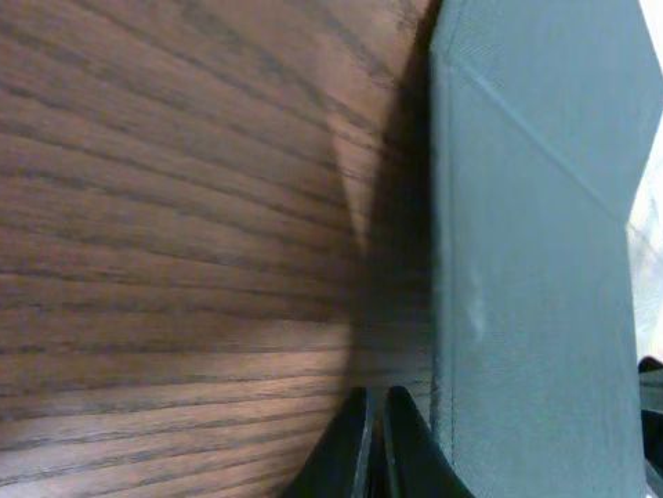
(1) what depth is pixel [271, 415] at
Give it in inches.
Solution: Around 4.4 in.
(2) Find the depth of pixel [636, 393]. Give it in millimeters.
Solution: Around 210 mm.
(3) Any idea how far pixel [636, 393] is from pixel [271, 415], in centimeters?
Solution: Around 19.6 cm.
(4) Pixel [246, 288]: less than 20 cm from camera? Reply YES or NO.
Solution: YES.
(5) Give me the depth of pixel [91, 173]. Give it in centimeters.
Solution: Around 7.1 cm.
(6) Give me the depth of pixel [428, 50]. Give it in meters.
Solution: Around 0.108 m.
